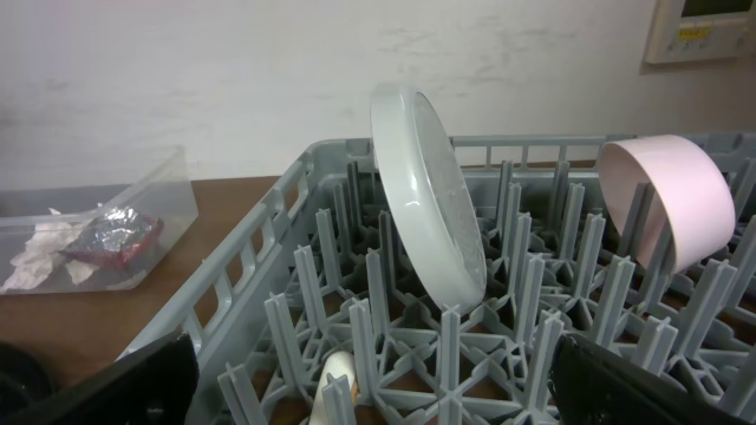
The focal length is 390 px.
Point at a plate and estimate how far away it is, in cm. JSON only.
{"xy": [425, 195], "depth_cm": 21.5}
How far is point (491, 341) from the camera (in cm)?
28.6
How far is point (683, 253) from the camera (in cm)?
26.9
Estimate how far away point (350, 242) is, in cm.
40.9
